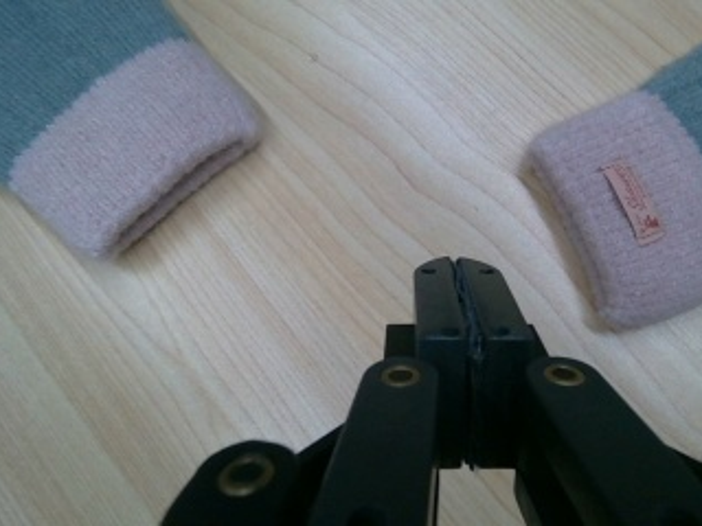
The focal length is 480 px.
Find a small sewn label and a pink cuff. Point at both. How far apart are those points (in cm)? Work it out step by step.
Small sewn label: at (621, 178), depth ≈ 17.1 cm
Pink cuff: at (156, 126), depth ≈ 17.2 cm
Offset across the image ≈ 16.9 cm
Depth offset = 17.2 - 17.1 = 0.1 cm
Total distance = sqrt(offset across the image^2 + depth offset^2) = sqrt(16.9^2 + 0.1^2) = 16.9 cm
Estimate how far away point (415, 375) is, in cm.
7.0
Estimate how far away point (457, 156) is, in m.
0.19
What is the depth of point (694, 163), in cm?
17.2
